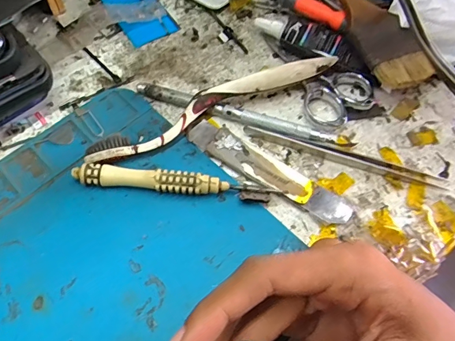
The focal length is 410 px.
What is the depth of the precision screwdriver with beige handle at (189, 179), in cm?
24.8
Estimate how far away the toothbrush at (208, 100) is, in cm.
27.0
